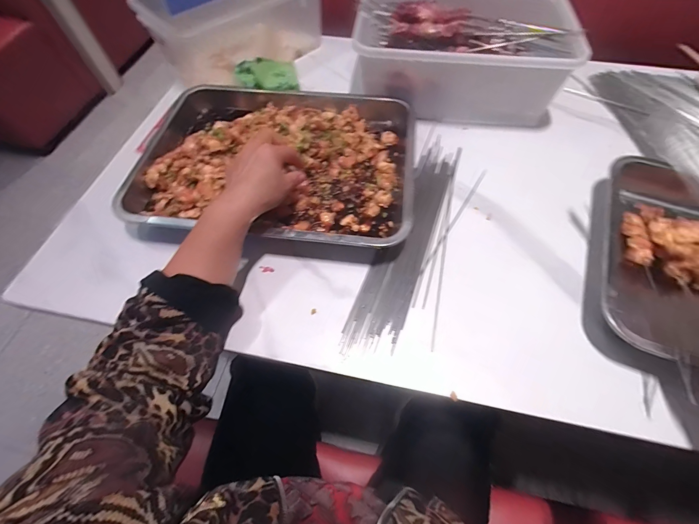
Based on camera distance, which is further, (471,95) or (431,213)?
(471,95)

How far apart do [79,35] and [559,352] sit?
2.103 m

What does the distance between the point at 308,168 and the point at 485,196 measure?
10.39 inches

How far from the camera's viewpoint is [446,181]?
48.4 cm

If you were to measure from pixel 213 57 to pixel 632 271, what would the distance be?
0.776 metres

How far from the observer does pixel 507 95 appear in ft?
1.678

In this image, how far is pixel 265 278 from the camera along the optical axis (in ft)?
1.335

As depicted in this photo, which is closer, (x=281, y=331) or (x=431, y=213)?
(x=281, y=331)

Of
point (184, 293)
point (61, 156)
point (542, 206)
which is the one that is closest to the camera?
point (184, 293)

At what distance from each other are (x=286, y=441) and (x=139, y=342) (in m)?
0.470

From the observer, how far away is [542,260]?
425 mm

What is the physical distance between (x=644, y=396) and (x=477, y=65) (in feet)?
1.579

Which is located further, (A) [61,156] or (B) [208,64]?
(A) [61,156]

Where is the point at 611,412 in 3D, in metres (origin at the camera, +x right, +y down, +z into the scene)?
(0.280, 0.161, 0.339)

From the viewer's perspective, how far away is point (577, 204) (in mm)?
457

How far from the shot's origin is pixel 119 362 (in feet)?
0.953

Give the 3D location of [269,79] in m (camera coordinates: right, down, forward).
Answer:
(-0.132, -0.302, 0.526)

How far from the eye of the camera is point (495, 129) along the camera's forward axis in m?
0.544

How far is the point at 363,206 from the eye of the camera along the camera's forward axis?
44.6cm

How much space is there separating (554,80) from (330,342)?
521mm

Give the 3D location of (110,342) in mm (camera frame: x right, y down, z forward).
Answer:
(-218, 74, 290)

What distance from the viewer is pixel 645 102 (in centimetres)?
57.1

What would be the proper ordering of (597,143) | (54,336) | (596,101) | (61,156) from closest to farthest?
(597,143), (596,101), (54,336), (61,156)
